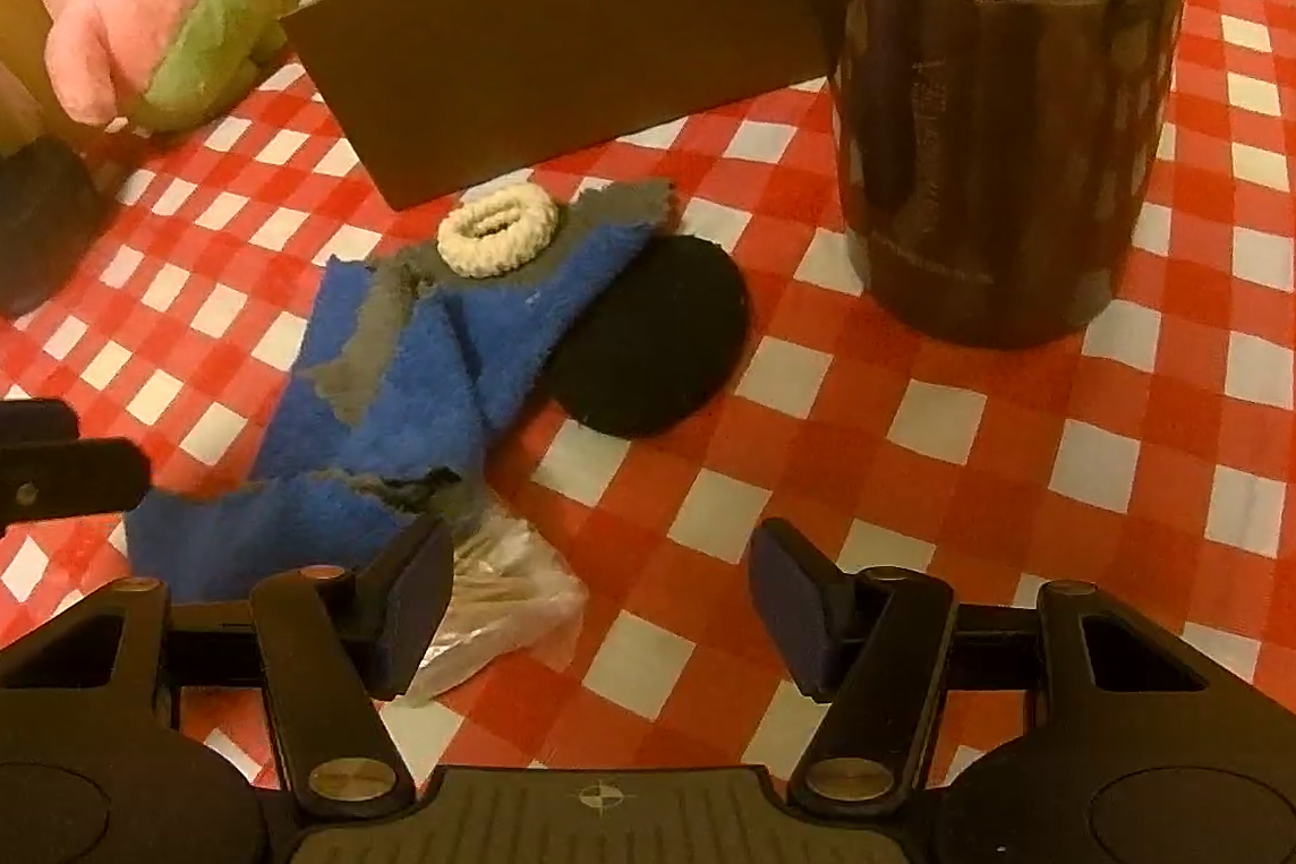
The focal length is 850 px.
**Question:** Does the cream scrunchie at pixel (500, 230) fail to be nearer the lens than the tall dark flask at pixel (998, 37)?
**Answer:** Yes.

**Question:** To avoid crossing, the arm entering from the image's left edge should take which object, the tall dark flask at pixel (998, 37) or the cream scrunchie at pixel (500, 230)?
**Answer:** The cream scrunchie.

**Question:** Moving at the same steady speed straight from the camera, which could the gripper reach first, the tall dark flask at pixel (998, 37) or the cream scrunchie at pixel (500, 230)?
**Answer:** The tall dark flask.

